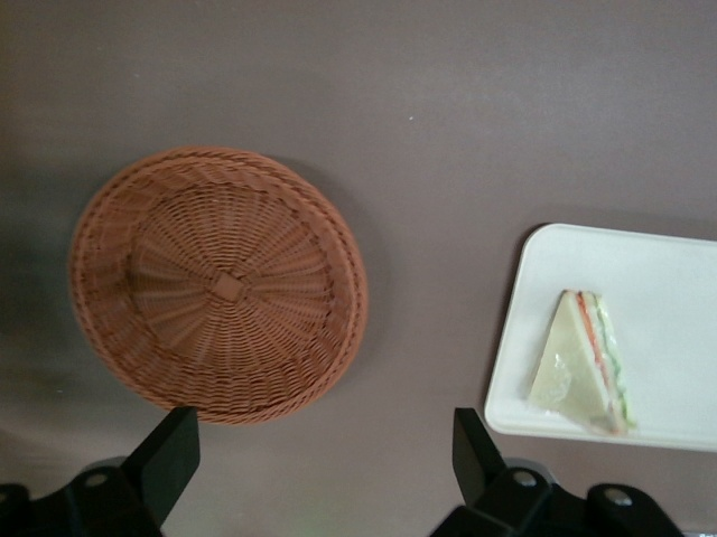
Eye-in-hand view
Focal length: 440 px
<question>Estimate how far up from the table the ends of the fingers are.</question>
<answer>To bring its tips level with the table, the hand must descend 31.6 centimeters.</answer>
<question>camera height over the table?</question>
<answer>The camera is 45.5 centimeters above the table.</answer>
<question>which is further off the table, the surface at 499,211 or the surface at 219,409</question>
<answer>The one that's higher is the surface at 219,409.</answer>
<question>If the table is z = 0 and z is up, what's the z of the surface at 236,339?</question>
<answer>Relative to the table, the height of the surface at 236,339 is 1.6 centimeters.</answer>
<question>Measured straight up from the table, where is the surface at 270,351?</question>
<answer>Relative to the table, the height of the surface at 270,351 is 1.6 centimeters.</answer>
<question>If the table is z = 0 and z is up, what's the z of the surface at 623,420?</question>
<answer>The surface at 623,420 is 2.2 centimeters above the table.</answer>
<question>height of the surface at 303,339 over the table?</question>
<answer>Relative to the table, the height of the surface at 303,339 is 1.6 centimeters.</answer>
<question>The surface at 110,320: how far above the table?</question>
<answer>Relative to the table, the height of the surface at 110,320 is 3.9 centimeters.</answer>
